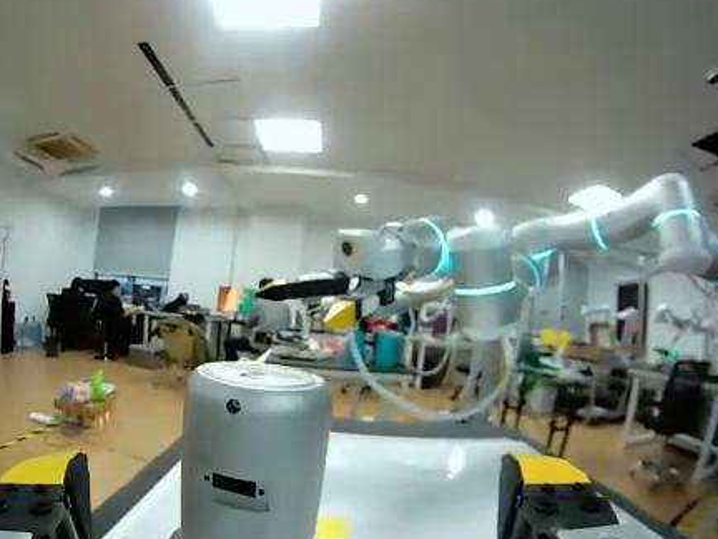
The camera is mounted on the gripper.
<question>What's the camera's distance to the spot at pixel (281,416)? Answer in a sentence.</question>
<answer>It's 0.09 meters away.</answer>
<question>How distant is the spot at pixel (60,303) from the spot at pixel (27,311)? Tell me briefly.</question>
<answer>Just about 0.56 meters.</answer>
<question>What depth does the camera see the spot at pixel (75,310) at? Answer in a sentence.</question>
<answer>It's about 3.79 meters away.</answer>
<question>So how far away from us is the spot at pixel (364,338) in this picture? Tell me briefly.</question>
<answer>Roughly 1.59 meters from the viewpoint.</answer>
